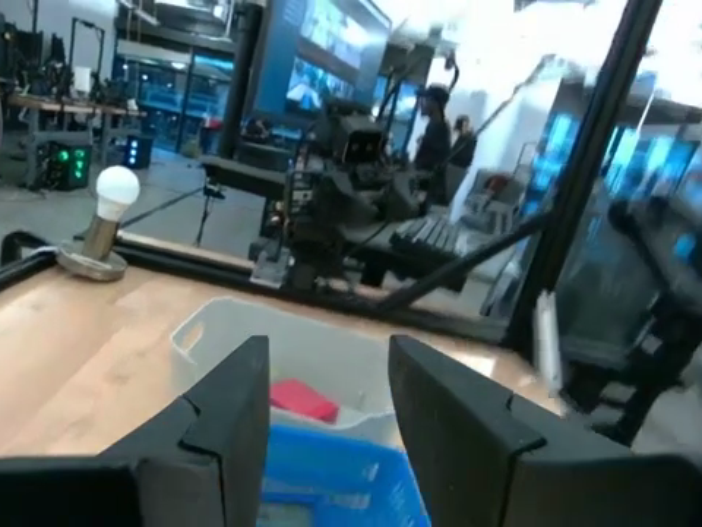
the move, not forward, that aims the claw at the red plug block in centimetres? -> 0.1 centimeters to the left, then 20.2 centimeters down
camera to the red plug block distance pls
Give it in centimetres. -> 43.4 centimeters
